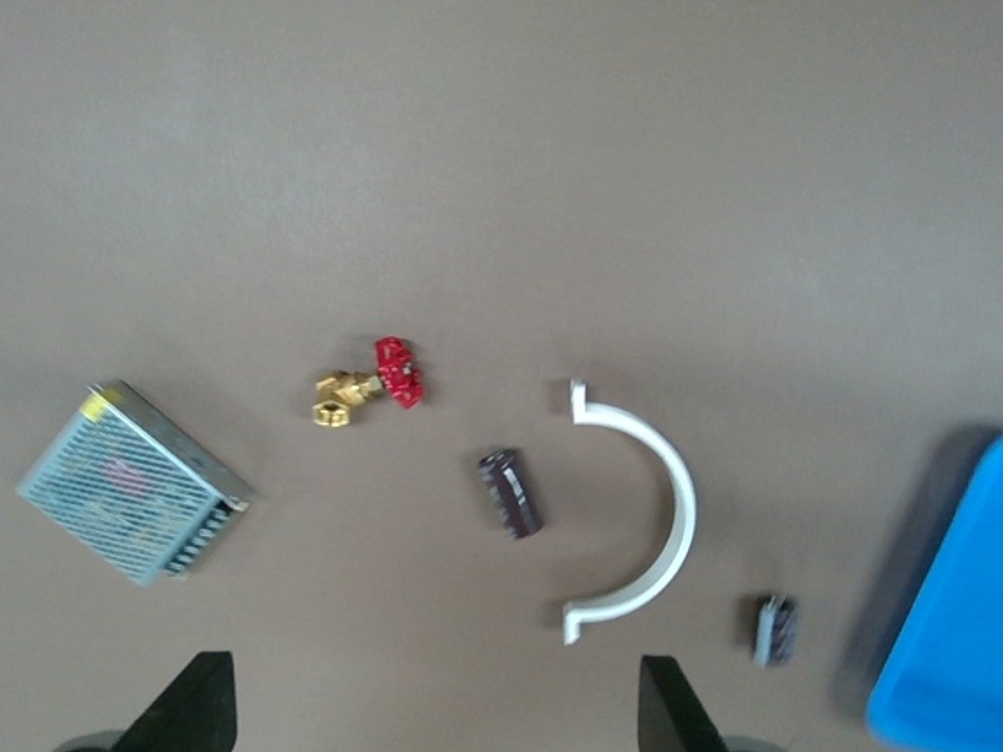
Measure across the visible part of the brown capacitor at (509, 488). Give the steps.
Physical span ~ 6.7 cm
Edges: (495, 452), (528, 536)
Span in pixels = sqrt((528 - 495)**2 + (536 - 452)**2) = 90 px
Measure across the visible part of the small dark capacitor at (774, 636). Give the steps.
Physical span ~ 5.5 cm
Edges: (772, 665), (779, 595)
Span in pixels = sqrt((779 - 772)**2 + (665 - 595)**2) = 70 px
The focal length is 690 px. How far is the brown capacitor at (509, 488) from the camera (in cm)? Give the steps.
Depth = focal length * physical span / span in pixels = 690 * 6.7 / 90 = 51.4 cm
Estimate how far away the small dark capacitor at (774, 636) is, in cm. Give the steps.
Depth = focal length * physical span / span in pixels = 690 * 5.5 / 70 = 54.2 cm
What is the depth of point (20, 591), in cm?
54.2
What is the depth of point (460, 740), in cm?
57.2
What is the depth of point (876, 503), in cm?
51.9
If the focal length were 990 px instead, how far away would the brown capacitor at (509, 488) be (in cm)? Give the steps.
Depth = focal length * physical span / span in pixels = 990 * 6.7 / 90 = 73.7 cm
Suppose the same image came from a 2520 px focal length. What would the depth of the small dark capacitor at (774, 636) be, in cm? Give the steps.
Depth = focal length * physical span / span in pixels = 2520 * 5.5 / 70 = 198.0 cm
